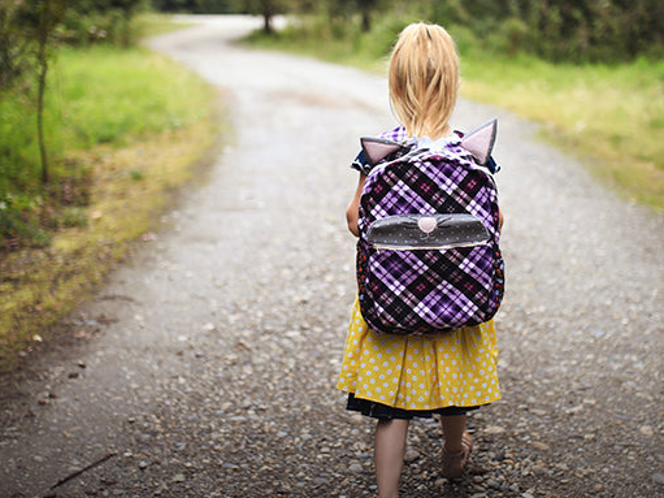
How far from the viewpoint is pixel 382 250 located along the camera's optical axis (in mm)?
2464

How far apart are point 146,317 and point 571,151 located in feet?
20.4

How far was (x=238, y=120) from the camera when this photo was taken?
38.7 feet

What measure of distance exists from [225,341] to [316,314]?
643 mm

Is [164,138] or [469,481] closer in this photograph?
[469,481]

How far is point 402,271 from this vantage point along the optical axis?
8.07 ft

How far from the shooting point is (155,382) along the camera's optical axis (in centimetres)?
401

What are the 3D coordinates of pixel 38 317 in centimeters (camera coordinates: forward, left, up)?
(478, 190, -44)

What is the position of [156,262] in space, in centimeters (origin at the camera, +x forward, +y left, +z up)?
(583, 141, -10)

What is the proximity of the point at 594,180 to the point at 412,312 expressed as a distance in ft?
19.5

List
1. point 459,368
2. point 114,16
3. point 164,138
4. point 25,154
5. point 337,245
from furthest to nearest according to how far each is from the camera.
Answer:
1. point 114,16
2. point 164,138
3. point 25,154
4. point 337,245
5. point 459,368

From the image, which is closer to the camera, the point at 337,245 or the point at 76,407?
the point at 76,407

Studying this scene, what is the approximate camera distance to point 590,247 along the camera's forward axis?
577 centimetres

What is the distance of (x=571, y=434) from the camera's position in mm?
3349

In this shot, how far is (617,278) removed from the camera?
5.14 m

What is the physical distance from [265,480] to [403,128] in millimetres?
1632

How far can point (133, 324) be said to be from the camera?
15.6 feet

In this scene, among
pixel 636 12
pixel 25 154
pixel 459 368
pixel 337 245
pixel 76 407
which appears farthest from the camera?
pixel 636 12

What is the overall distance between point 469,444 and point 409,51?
1.69 metres

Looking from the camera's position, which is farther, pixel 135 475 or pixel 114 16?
pixel 114 16

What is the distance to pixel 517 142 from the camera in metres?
9.38

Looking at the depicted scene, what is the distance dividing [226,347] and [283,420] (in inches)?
36.3

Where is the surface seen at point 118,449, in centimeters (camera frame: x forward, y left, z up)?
(341, 98, -92)
